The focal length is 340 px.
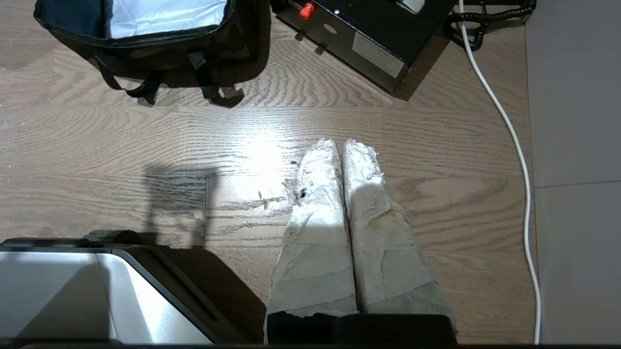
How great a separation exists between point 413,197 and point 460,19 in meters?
0.336

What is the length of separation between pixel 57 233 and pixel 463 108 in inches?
31.12

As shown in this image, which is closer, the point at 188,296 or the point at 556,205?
the point at 188,296

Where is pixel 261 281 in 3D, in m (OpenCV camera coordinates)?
(-0.089, 0.192, 0.616)

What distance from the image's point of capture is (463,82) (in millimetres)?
647

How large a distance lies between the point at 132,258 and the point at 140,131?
0.332 m

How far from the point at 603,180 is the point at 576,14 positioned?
0.855 feet

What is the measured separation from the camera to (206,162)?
637 millimetres

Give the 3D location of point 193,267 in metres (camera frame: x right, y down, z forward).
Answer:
(-0.213, 0.170, 0.618)

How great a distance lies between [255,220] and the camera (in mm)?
624

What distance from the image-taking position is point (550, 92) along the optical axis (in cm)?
58.5

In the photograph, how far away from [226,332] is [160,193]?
0.304 m

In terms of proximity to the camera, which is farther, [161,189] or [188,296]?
[161,189]

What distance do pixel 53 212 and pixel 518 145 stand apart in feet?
2.855

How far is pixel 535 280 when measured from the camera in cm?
61.4

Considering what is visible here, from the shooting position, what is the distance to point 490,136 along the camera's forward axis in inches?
25.03

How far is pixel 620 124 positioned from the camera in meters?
0.457

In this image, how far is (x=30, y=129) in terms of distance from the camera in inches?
25.41

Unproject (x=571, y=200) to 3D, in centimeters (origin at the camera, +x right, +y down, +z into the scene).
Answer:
(41.7, 4.2, 54.3)

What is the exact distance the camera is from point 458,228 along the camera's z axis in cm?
62.0
